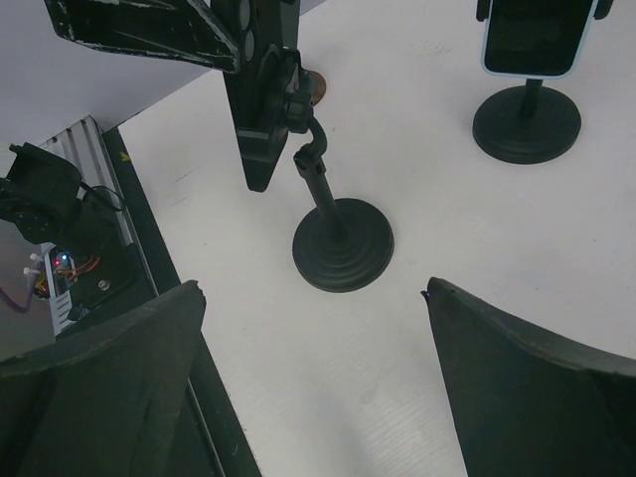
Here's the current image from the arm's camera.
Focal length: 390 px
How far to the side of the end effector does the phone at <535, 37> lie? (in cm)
17.6 cm right.
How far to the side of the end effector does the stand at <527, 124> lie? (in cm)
23.4 cm right.
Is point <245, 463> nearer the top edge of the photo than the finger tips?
No.
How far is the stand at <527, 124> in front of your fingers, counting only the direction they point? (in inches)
11.6 in ahead.
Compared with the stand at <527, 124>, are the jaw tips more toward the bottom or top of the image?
The jaw tips are closer to the bottom edge than the stand at <527, 124>.
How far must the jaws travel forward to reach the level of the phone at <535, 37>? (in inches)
9.7 in or so.
